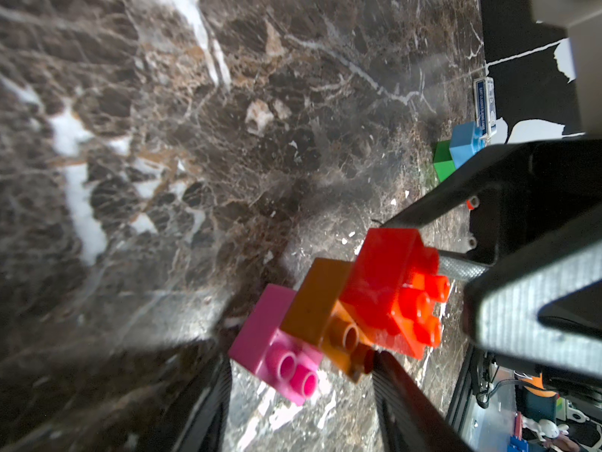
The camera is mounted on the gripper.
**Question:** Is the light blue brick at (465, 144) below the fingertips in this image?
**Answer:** no

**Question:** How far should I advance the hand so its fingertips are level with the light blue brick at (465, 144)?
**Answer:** around 19 centimetres

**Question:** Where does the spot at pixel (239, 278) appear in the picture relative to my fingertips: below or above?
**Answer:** above

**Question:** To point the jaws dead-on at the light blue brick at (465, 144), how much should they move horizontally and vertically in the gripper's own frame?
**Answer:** right 16 centimetres, up 4 centimetres

